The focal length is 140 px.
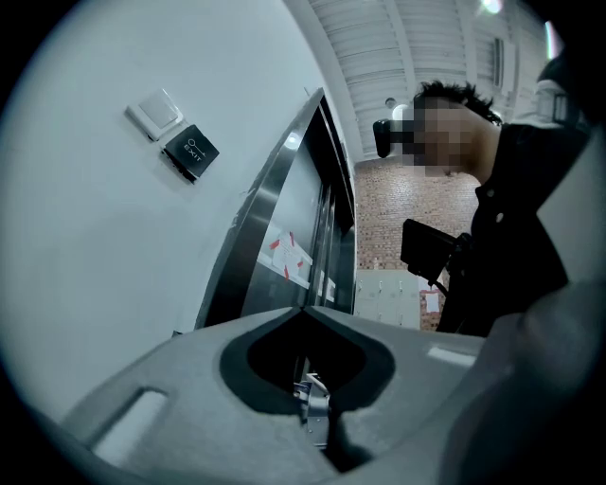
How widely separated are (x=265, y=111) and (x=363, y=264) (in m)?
2.63

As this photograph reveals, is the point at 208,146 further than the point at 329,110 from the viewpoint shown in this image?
No

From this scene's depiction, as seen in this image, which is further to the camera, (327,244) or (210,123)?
(327,244)

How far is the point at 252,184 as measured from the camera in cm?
36.4

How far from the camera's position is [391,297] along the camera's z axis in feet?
5.67

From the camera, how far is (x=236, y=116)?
0.31m

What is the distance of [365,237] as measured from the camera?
2803mm

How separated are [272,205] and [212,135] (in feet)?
0.75

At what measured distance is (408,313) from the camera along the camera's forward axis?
1530mm

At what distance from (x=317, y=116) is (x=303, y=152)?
0.38m

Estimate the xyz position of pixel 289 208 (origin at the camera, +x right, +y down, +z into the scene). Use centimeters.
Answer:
(-9.3, -21.1, 92.0)

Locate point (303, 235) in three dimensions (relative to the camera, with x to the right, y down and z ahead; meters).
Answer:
(0.000, -0.043, 1.083)

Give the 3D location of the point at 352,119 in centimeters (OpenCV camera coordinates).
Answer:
(133.0, -328.4, 307.1)

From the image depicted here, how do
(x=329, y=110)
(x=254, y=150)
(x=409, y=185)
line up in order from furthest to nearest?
(x=409, y=185), (x=329, y=110), (x=254, y=150)

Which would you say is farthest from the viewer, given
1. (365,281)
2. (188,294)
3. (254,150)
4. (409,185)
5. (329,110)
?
(409,185)

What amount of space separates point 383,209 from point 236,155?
330.9cm

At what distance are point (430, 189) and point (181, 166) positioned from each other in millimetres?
4199

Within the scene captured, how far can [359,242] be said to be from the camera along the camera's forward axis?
2.80 meters

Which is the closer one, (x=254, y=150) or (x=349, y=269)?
(x=254, y=150)

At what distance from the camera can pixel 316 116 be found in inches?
41.94

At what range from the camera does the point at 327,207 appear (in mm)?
1433

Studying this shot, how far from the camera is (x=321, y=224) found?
4.452 ft

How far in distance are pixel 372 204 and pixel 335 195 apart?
1.78m
